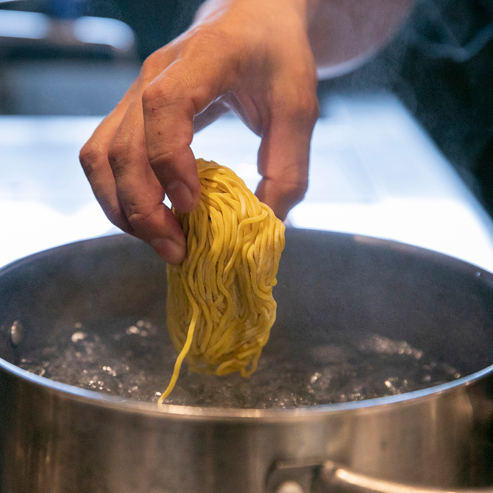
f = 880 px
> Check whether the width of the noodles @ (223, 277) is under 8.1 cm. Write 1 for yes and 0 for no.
1
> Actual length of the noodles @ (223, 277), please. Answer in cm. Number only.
11.0
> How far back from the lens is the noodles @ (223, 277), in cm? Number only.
47.9
